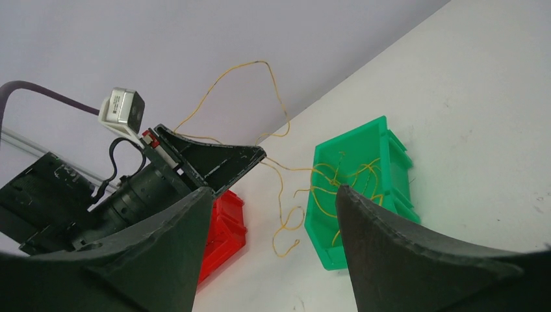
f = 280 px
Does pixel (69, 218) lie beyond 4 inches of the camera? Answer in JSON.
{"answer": true}
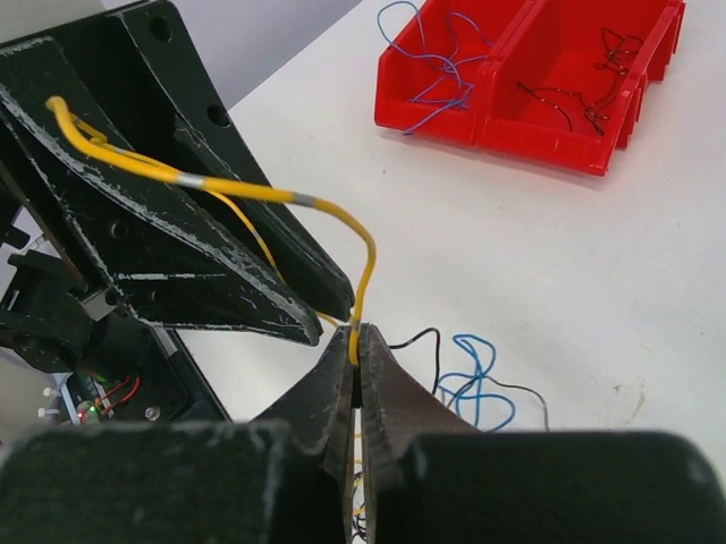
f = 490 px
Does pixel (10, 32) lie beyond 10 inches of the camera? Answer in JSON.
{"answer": false}
